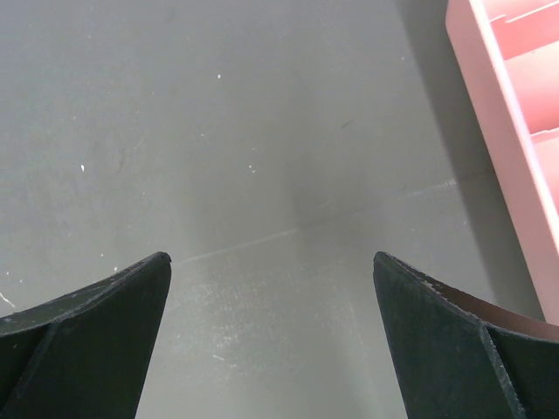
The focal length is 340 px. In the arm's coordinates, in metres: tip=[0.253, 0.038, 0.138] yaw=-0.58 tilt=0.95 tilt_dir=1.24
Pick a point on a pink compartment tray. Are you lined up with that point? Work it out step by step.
Pink compartment tray: at (505, 39)
Where the gripper would land if lowered vertically: (324, 243)
Error right in the picture ≈ 0.112 m
Error up in the picture ≈ 0.120 m
Picture right, in the arm's axes = (cos(yaw), sin(yaw)) = (cos(-0.58), sin(-0.58)) = (0.836, -0.548)
Picture up, in the arm's axes = (-sin(yaw), cos(yaw)) = (0.548, 0.836)
Move = error right × picture right + error up × picture up = 0.112 × (0.836, -0.548) + 0.120 × (0.548, 0.836) = (0.159, 0.039) m
New position = tip + move = (0.253, 0.038) + (0.159, 0.039) = (0.412, 0.077) m
Length of the move = √(0.159² + 0.039²) = 0.164 m
Lined up (within 0.02 m)? 0.164 ≥ 0.02, so no
